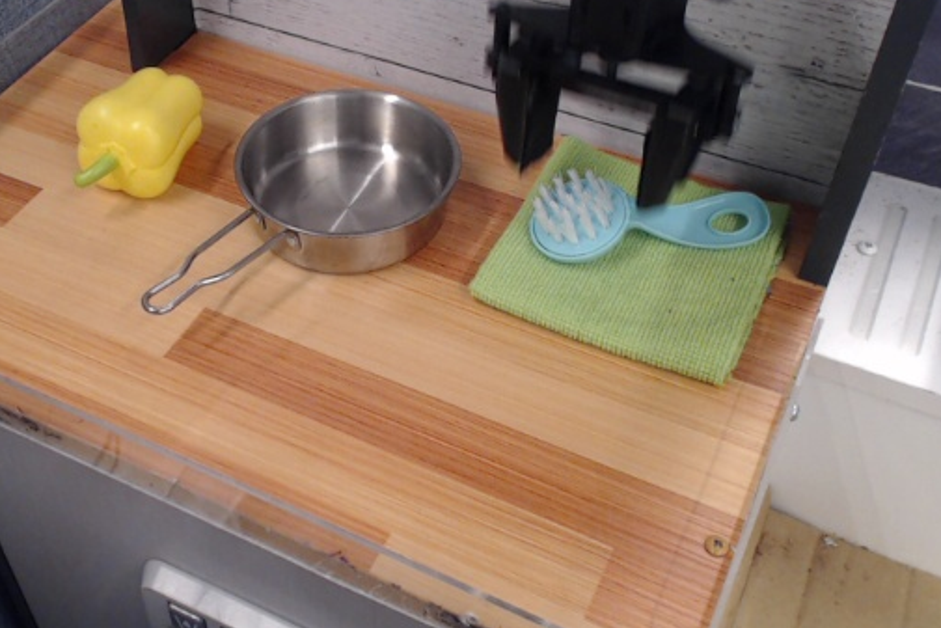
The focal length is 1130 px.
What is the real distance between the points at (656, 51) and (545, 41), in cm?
5.1
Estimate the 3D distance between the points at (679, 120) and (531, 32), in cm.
7.0
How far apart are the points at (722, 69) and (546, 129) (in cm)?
8.9
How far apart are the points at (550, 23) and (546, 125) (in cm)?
5.5
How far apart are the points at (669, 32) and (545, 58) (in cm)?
4.8
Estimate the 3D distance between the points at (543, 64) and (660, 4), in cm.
5.2
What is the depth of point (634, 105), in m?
0.426
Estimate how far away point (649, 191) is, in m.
0.434
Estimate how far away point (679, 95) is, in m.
0.410
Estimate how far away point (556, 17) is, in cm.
42.8
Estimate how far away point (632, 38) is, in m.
0.403
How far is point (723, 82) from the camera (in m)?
0.401
